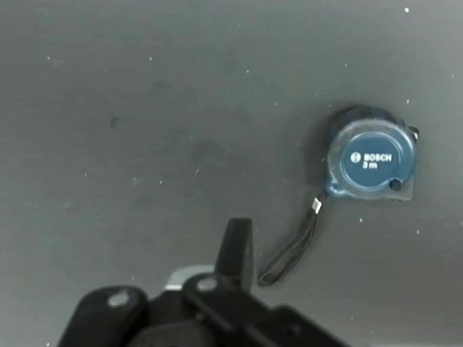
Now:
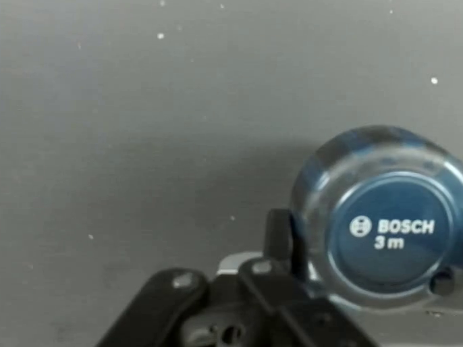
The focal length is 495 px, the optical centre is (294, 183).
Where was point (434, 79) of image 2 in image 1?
[405, 8]
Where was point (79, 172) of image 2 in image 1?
[154, 12]
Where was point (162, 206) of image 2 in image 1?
[203, 50]
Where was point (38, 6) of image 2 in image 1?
out of view
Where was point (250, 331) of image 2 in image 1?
on the gripper
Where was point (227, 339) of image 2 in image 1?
on the gripper
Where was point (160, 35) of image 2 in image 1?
out of view
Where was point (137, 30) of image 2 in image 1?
out of view
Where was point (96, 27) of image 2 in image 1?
out of view
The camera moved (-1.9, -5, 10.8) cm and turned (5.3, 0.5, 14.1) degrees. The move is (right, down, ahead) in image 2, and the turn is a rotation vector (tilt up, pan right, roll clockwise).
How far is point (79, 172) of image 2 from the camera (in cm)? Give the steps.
Match in image 1: (154, 12)
Lens distortion: small
Corrected for the turn = (154, 12) rotated by (-5.3, -0.5, -14.1) degrees = (122, 99)
Parallax in y = 99 - 172 = -73 px
Pixels from centre = 99 - 183 = -84 px
Depth = (focal length × move down - pixels from centre × move ahead) / parallax = (495 × (-5) - (-84) × 10.8) / (-73) = (-2475 - (-907.2)) / (-73) = -1567.8 / (-73) = 21.5 cm
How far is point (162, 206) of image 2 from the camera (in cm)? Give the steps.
Match in image 1: (203, 50)
Lens distortion: small
Corrected for the turn = (203, 50) rotated by (-5.3, -0.5, -14.1) degrees = (177, 123)
Parallax in y = 123 - 206 = -83 px
Pixels from centre = 123 - 183 = -60 px
Depth = (focal length × move down - pixels from centre × move ahead) / parallax = (495 × (-5) - (-60) × 10.8) / (-83) = (-2475 - (-648)) / (-83) = -1827 / (-83) = 22.0 cm
